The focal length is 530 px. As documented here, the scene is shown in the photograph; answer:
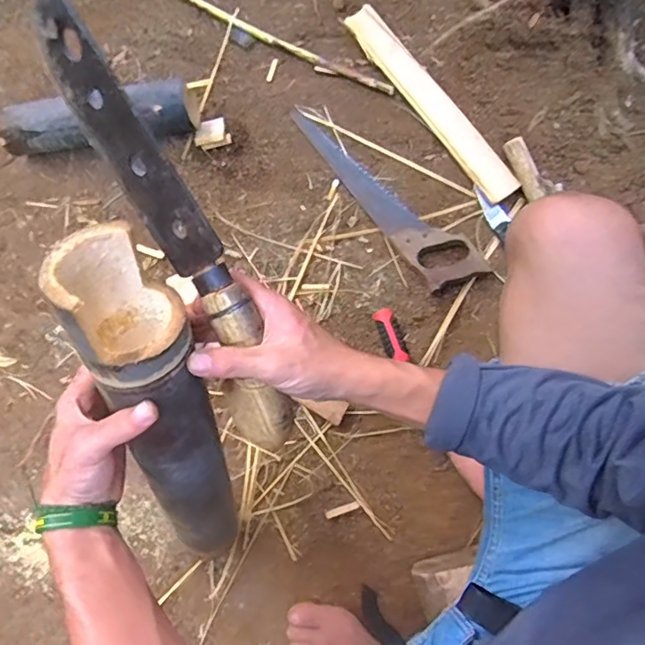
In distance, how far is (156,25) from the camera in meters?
0.991

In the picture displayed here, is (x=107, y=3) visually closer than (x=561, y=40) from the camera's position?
No

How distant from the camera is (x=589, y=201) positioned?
0.439 meters

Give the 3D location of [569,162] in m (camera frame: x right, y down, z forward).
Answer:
(0.389, -0.252, 0.828)

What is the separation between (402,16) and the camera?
90.4cm

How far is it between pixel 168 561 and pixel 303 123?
0.719 m

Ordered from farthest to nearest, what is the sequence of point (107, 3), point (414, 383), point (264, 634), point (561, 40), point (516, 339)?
1. point (107, 3)
2. point (561, 40)
3. point (264, 634)
4. point (516, 339)
5. point (414, 383)

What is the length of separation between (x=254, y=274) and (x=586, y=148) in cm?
56.1

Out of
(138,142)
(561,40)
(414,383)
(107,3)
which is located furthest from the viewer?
(107,3)

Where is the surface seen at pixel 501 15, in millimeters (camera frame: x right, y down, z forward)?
(282, -484, 829)

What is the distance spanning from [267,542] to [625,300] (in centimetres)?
56.1

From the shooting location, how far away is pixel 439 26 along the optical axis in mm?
879

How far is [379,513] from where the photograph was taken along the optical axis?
75.6 centimetres

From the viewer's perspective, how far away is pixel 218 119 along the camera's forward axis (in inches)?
35.57

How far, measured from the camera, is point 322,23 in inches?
36.60

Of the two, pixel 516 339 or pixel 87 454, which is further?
pixel 516 339

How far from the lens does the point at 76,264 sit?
350 mm

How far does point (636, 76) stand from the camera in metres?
0.832

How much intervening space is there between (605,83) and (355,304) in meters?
0.515

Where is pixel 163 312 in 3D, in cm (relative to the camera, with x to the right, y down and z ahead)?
(-12.2, -0.8, 40.4)

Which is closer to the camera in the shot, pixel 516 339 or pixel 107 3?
pixel 516 339

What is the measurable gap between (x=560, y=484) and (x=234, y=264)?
596 millimetres

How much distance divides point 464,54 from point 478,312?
16.65 inches
